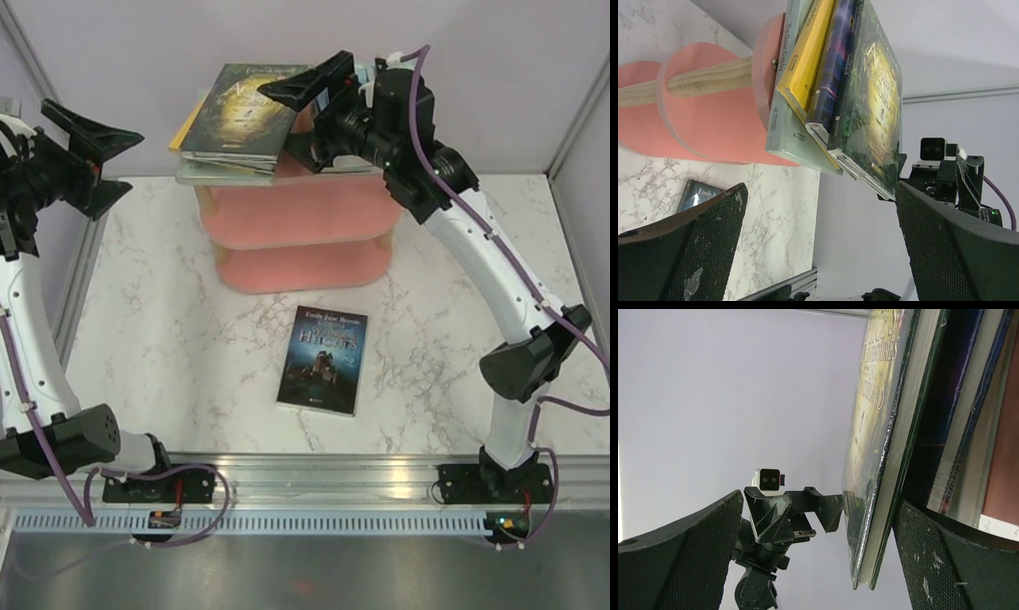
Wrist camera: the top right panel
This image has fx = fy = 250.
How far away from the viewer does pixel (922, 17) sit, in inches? 23.3 inches
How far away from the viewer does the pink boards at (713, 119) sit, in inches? 14.7 inches
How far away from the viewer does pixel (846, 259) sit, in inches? 39.7 inches
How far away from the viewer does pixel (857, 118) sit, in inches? 9.8 inches
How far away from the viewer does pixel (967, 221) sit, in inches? 3.3 inches
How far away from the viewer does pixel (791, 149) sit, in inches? 9.2 inches
